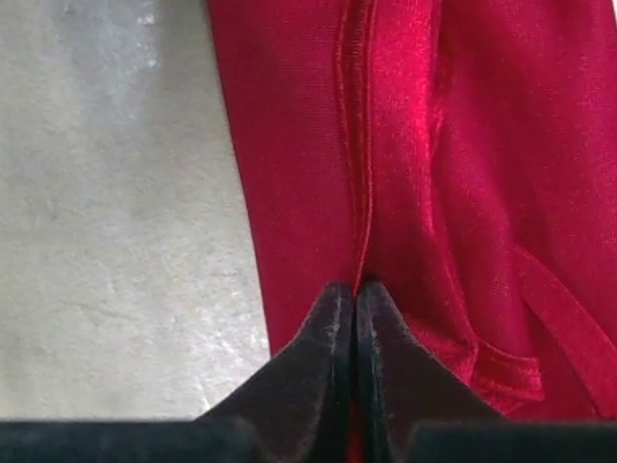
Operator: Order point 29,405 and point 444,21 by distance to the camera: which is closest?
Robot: Point 444,21.
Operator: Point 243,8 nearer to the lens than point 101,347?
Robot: Yes.
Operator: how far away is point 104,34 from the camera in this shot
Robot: 6.9 inches.
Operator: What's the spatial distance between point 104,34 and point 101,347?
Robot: 3.1 inches.
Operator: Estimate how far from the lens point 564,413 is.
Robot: 6.0 inches.
